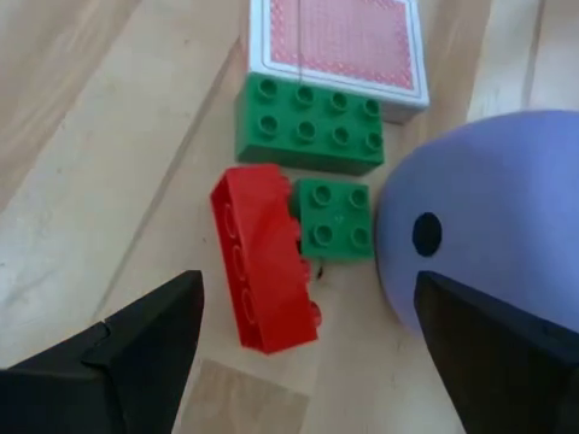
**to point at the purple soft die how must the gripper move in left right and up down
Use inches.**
right by 2.6 inches and up by 0.7 inches

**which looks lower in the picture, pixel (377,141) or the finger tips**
the finger tips

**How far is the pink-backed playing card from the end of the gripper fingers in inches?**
4.9 inches

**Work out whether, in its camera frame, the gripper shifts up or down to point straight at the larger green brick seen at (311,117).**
up

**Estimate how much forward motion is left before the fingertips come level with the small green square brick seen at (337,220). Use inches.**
2.1 inches

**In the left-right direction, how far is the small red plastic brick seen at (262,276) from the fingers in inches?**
left by 0.6 inches

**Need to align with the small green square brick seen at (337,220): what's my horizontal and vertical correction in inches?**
right by 0.5 inches and up by 0.0 inches

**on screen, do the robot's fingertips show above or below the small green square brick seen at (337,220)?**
below

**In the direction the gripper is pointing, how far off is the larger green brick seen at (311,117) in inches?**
2.9 inches

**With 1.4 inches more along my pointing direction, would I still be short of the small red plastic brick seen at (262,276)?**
no

